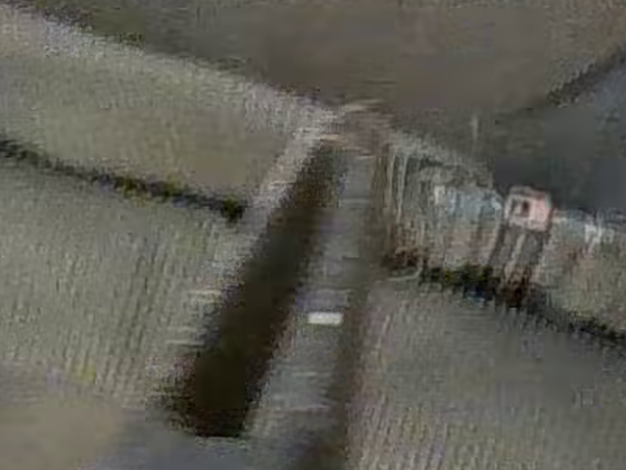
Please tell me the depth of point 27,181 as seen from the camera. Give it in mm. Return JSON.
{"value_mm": 185}

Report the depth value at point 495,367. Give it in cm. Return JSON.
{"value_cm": 17.6}

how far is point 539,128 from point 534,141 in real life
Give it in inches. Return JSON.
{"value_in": 0.1}

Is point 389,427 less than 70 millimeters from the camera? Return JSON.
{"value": false}

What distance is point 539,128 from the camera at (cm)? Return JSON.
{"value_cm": 17.3}

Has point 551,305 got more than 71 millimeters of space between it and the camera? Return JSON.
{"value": true}

